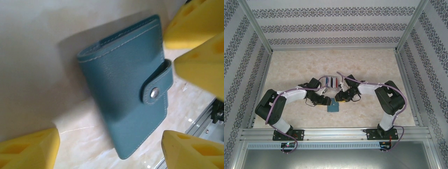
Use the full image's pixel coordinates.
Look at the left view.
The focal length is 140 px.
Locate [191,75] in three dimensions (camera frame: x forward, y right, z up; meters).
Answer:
(0.091, 0.055, 0.007)

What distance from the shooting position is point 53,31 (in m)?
0.07

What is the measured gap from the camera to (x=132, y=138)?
122mm

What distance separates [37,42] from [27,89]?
2.6 centimetres

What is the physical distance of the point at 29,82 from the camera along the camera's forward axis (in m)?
0.08

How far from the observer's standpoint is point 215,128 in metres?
0.38

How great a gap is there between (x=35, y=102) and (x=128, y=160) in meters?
0.13

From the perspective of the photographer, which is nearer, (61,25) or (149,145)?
(61,25)

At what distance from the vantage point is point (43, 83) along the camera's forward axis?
0.08 meters

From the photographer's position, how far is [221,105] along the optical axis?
0.32 m

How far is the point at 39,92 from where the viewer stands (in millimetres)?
80

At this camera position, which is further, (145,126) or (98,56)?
(145,126)

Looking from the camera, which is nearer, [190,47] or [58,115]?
[58,115]

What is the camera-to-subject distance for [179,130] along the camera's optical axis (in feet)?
0.75

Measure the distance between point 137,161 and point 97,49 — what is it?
152 millimetres

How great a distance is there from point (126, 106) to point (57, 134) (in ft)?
0.17

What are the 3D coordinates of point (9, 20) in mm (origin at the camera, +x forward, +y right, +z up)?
(63, -46, 30)

